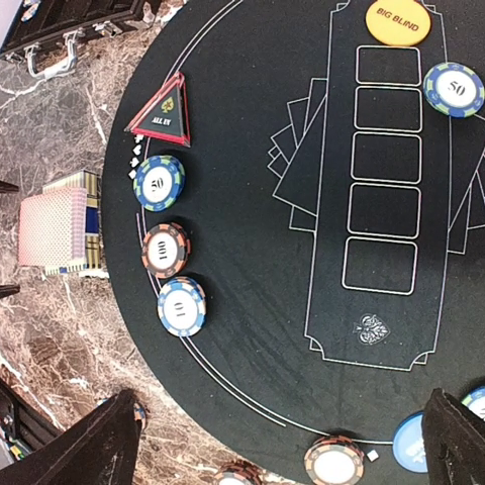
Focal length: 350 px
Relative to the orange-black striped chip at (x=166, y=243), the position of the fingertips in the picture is lower.
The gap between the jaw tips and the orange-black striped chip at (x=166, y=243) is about 7 in.
